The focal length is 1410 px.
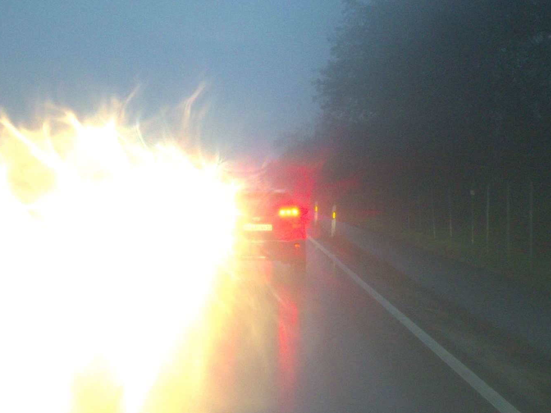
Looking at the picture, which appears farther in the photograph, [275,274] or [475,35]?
[475,35]

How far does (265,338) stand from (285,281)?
1.01 m

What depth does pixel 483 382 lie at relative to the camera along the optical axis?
1135cm

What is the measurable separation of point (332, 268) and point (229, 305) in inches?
73.4

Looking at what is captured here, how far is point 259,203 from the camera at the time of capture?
24133mm

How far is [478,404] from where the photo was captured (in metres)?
10.3

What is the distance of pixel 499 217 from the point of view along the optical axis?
42931mm

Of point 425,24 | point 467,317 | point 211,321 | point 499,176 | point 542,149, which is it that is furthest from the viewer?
point 499,176

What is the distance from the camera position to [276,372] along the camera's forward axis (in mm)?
23927

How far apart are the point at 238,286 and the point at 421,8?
33.9 ft

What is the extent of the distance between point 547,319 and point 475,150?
40.9 metres

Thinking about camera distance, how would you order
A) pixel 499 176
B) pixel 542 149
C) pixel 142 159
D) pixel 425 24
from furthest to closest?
pixel 499 176 → pixel 542 149 → pixel 142 159 → pixel 425 24

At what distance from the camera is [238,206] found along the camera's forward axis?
2400 cm

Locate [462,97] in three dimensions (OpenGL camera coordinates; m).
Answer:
(4.95, 2.86, -37.24)

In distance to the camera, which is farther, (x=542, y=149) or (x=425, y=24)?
(x=542, y=149)

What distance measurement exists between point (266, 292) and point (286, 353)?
1102 millimetres

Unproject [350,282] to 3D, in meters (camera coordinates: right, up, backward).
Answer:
(1.28, -1.29, -23.97)

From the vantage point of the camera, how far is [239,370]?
2378cm

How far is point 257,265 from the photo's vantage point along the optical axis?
24142mm

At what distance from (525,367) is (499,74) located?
24.8 metres

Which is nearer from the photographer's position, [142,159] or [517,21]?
[517,21]

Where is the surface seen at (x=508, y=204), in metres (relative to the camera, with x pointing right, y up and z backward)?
(7.23, 0.08, -43.53)

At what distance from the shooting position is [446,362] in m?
13.0
